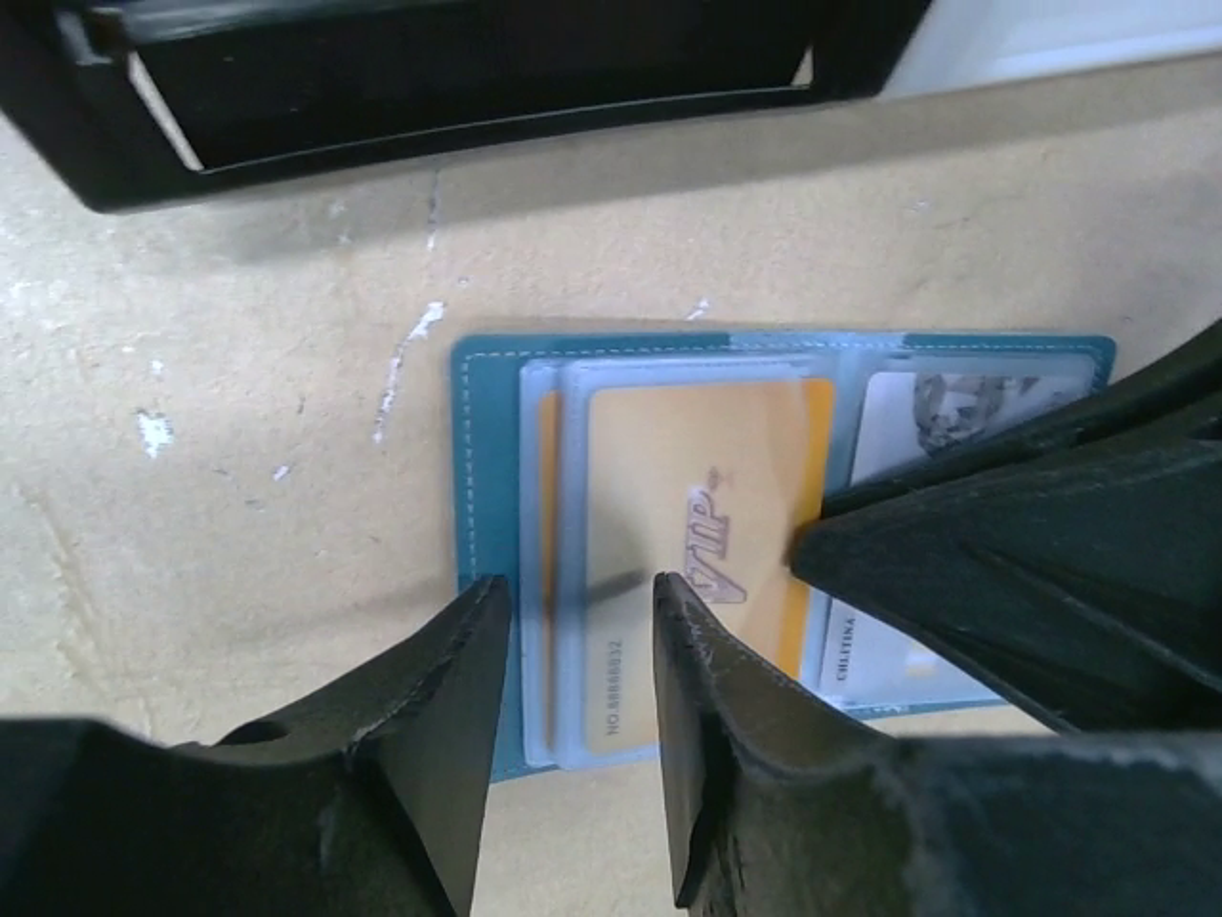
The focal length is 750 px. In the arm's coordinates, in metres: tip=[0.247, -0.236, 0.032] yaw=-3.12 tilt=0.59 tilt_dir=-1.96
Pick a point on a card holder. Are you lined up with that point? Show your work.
Card holder: pixel (487, 480)
Going straight down, the gripper lands at: (563, 556)
Gap right in the picture ≈ -0.016 m
Gap up in the picture ≈ 0.018 m
Picture right, in the arm's axes = (cos(yaw), sin(yaw)) = (cos(-3.12), sin(-3.12)) = (-1.000, -0.022)
Picture up, in the arm's axes = (-sin(yaw), cos(yaw)) = (0.022, -1.000)
Move = gap right × picture right + gap up × picture up = -0.016 × (-1.000, -0.022) + 0.018 × (0.022, -1.000) = (0.016, -0.018) m
Target = tip + move = (0.247, -0.236) + (0.016, -0.018) = (0.263, -0.254) m
Length of the move = √(0.016² + (-0.018)²) = 0.024 m
Lined up (within 0.02 m)? 0.024 ≥ 0.02, so no
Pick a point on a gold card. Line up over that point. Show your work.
Gold card: pixel (688, 480)
Going straight down, the gripper lands at: (563, 556)
Gap right in the picture ≈ 0.028 m
Gap up in the picture ≈ 0.016 m
Picture right, in the arm's axes = (cos(yaw), sin(yaw)) = (cos(-3.12), sin(-3.12)) = (-1.000, -0.022)
Picture up, in the arm's axes = (-sin(yaw), cos(yaw)) = (0.022, -1.000)
Move = gap right × picture right + gap up × picture up = 0.028 × (-1.000, -0.022) + 0.016 × (0.022, -1.000) = (-0.028, -0.017) m
Target = tip + move = (0.247, -0.236) + (-0.028, -0.017) = (0.219, -0.253) m
Length of the move = √((-0.028)² + (-0.017)²) = 0.033 m
Lined up before moving (within 0.02 m)? 0.033 ≥ 0.02, so no
